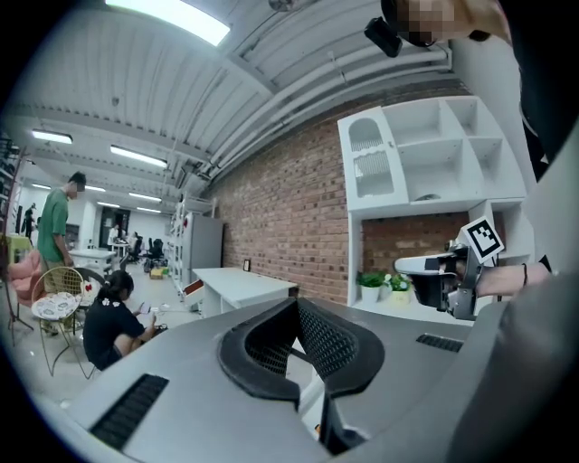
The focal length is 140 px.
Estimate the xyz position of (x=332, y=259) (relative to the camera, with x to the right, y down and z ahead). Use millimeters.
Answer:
(313, 225, 1031)

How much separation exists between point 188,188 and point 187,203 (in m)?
1.31

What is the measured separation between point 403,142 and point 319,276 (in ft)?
3.94

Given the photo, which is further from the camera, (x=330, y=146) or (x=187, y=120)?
(x=187, y=120)

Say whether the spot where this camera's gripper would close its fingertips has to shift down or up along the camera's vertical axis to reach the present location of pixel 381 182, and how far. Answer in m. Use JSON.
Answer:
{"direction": "up", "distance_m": 0.297}

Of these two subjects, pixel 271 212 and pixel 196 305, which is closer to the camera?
pixel 271 212

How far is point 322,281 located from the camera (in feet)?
3.47

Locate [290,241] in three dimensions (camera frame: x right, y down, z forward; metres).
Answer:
(-0.014, 0.111, 1.300)

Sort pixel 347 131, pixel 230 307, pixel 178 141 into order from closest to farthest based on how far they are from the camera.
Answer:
pixel 347 131 < pixel 230 307 < pixel 178 141

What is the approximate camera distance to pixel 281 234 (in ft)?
4.54

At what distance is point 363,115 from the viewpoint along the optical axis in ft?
2.12

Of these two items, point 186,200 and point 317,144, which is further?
point 186,200

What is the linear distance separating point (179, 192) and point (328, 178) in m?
4.48

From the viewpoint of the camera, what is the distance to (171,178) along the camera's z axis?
2.95 meters

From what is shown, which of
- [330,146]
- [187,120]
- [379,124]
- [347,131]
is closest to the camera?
[379,124]

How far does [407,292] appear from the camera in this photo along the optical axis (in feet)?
1.83

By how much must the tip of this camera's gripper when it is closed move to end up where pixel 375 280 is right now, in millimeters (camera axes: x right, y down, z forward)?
(438, 218, 532)

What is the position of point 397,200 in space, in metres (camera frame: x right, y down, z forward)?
(0.482, -0.138, 0.530)

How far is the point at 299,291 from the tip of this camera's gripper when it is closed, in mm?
1175

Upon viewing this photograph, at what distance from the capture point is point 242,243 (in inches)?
71.00

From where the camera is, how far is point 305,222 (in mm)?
1225

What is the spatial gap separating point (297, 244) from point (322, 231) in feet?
0.91

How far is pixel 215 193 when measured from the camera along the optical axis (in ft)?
8.92

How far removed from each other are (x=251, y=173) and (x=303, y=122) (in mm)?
1012

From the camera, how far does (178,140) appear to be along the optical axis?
70.46 inches

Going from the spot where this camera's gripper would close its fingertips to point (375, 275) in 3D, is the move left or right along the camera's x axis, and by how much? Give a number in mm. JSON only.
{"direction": "right", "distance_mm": 453}

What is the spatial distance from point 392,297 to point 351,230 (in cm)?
43.0
